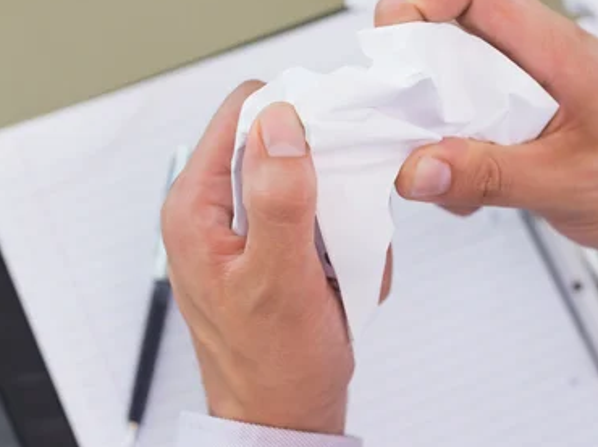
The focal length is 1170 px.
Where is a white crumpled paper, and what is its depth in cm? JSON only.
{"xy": [388, 129], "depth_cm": 43.6}
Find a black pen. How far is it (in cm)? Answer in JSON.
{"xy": [154, 318], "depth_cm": 52.0}
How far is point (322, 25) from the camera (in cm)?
59.3
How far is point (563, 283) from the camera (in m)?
0.59
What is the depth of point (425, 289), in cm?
56.8
